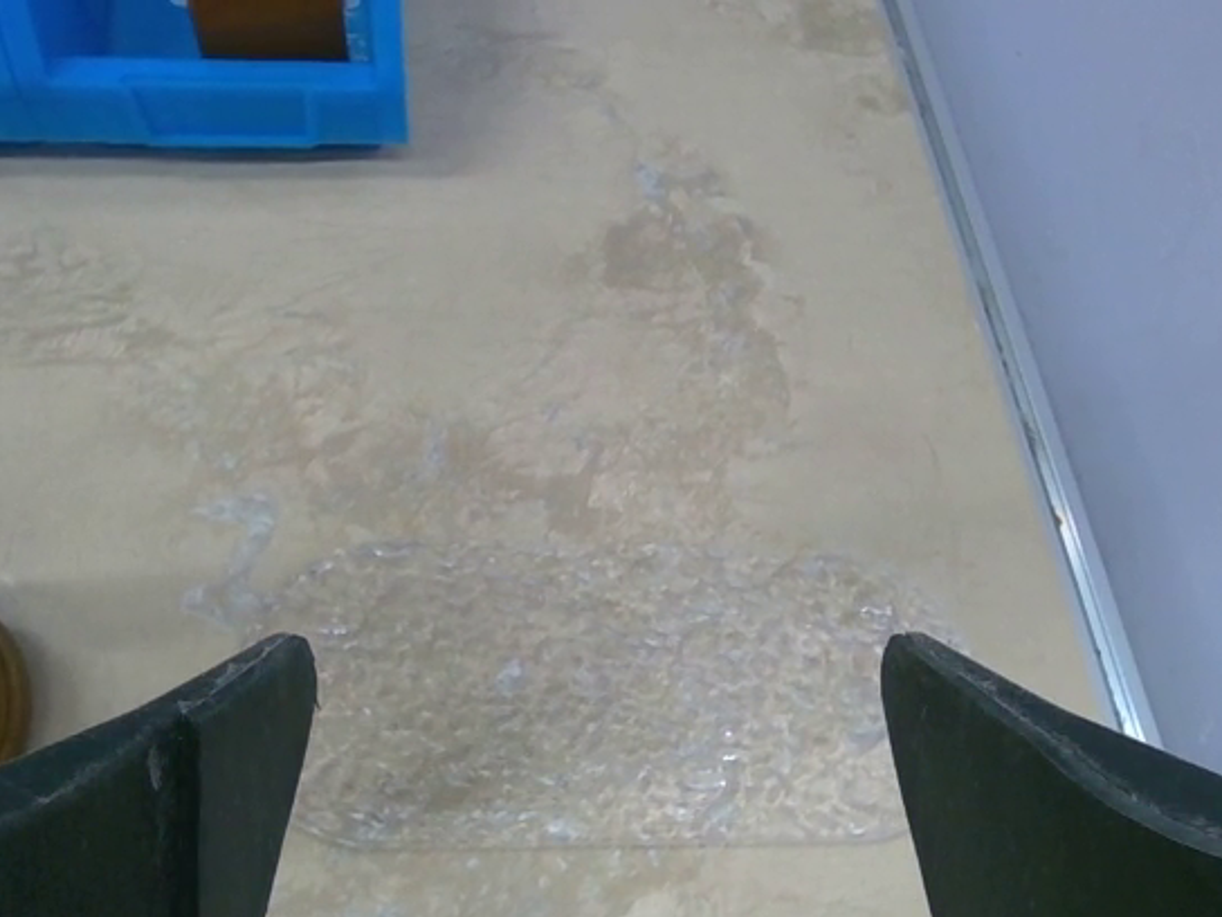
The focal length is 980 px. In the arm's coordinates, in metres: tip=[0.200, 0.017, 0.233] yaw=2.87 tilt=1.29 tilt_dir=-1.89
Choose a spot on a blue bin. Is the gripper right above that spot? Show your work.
Blue bin: at (81, 73)
Going straight down, the gripper lands at: (517, 834)
Gap right in the image ~ -0.186 m
Gap up in the image ~ 0.284 m
Image right, in the arm's axes = (cos(yaw), sin(yaw)) = (cos(2.87), sin(2.87)) = (-0.963, 0.268)
Image up, in the arm's axes = (-sin(yaw), cos(yaw)) = (-0.268, -0.963)
Move = gap right * image right + gap up * image up = -0.186 * (-0.963, 0.268) + 0.284 * (-0.268, -0.963) = (0.103, -0.323) m
Target = tip + move = (0.200, 0.017) + (0.103, -0.323) = (0.303, -0.306) m
Length of the move = sqrt(0.103**2 + (-0.323)**2) = 0.339 m
Lined up (within 0.02 m)? 0.339 >= 0.02, so no
